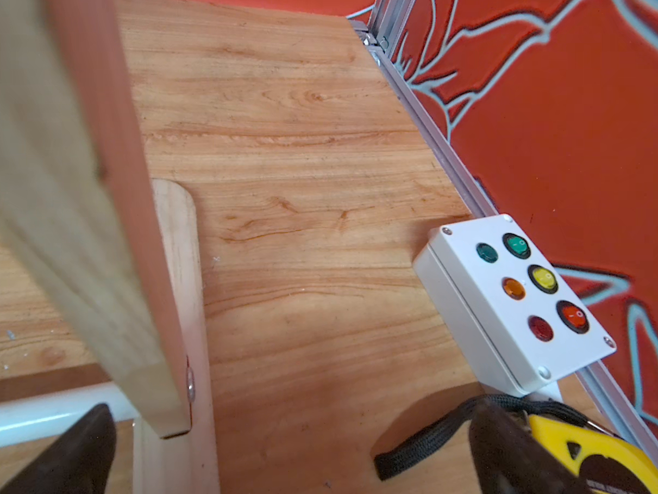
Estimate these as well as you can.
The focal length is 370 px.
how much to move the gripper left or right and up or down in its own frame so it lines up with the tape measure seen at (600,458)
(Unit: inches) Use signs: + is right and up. [5.0, -2.6]
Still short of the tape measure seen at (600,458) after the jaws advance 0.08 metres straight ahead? no
